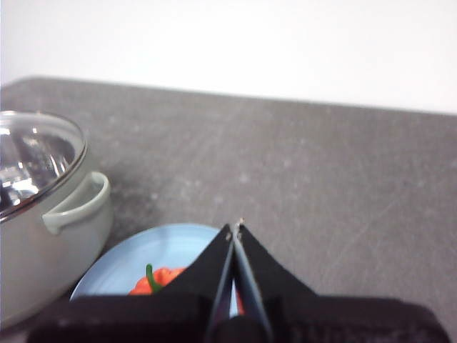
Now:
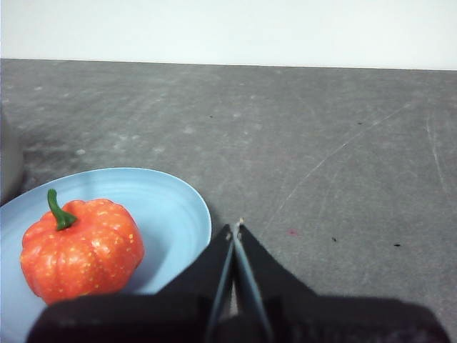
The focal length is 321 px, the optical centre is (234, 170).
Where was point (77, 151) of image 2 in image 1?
[151, 196]
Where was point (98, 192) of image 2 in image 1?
[172, 244]
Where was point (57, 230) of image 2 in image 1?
hidden
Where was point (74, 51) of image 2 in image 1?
[140, 78]
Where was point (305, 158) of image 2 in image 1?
[350, 222]
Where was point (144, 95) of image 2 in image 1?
[203, 133]
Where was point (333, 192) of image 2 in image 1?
[374, 263]
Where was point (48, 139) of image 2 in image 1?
[126, 180]
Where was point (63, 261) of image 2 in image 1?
hidden
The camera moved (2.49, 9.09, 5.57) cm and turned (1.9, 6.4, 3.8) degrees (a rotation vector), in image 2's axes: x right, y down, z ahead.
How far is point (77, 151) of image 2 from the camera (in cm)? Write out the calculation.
In image 1: (151, 196)
Lens distortion: small
Corrected for the turn = (151, 196) rotated by (-1.9, -6.4, -3.8) degrees = (113, 215)
Shift in y = 215 - 151 = 64 px
Pixels from centre = 215 - 170 = 45 px
Depth = (focal length * move down - pixels from centre * move ahead) / shift = (321 * 9.09 - 45 * 5.57) / 64 = (2917.89 - 250.65) / 64 = 2667.24 / 64 = 41.7 cm
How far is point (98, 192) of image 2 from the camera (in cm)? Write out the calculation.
In image 1: (172, 244)
Lens distortion: small
Corrected for the turn = (172, 244) rotated by (-1.9, -6.4, -3.8) degrees = (139, 263)
Shift in y = 263 - 192 = 71 px
Pixels from centre = 263 - 170 = 93 px
Depth = (focal length * move down - pixels from centre * move ahead) / shift = (321 * 9.09 - 93 * 5.57) / 71 = (2917.89 - 518.01) / 71 = 2399.88 / 71 = 33.8 cm
